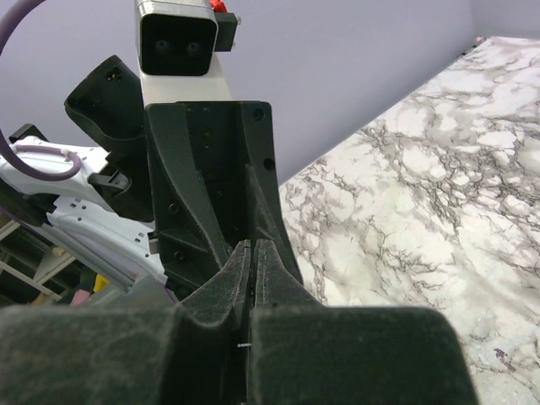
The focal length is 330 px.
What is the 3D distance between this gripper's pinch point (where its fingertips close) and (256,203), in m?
0.040

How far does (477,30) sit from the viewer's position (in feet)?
2.552

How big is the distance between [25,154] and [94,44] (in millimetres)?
282

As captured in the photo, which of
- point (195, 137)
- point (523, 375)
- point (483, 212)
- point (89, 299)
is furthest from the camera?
point (89, 299)

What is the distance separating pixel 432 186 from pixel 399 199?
56 millimetres

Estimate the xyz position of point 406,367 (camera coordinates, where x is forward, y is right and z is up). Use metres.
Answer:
(0.030, 0.012, -0.015)

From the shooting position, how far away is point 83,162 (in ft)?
1.173

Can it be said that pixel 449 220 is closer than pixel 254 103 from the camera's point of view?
No

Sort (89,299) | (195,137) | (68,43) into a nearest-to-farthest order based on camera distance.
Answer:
(195,137) < (68,43) < (89,299)

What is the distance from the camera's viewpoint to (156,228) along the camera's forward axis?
7.66 inches

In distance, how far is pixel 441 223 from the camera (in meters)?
0.483

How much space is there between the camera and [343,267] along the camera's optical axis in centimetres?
52.2

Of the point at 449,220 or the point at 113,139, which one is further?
the point at 449,220

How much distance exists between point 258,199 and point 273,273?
86mm

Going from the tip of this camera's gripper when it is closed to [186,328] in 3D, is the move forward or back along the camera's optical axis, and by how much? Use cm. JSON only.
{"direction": "back", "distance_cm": 11.1}

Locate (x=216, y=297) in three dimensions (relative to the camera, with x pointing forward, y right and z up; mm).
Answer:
(84, -14, -24)

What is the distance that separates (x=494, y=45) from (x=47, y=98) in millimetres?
907

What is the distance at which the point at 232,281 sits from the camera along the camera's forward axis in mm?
95

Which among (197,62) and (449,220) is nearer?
(197,62)

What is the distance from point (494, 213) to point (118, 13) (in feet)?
2.208

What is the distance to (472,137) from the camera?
564mm

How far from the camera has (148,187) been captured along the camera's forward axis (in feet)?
1.011

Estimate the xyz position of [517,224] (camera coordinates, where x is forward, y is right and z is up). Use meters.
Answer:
(0.424, 0.318, -0.025)

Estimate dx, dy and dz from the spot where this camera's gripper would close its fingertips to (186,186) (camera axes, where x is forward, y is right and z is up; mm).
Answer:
(21, -38, 29)

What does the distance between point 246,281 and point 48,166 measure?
379 mm

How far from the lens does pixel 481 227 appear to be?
1.464 feet

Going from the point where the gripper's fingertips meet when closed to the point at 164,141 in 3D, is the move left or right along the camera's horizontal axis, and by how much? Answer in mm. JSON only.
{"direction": "left", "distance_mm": 51}
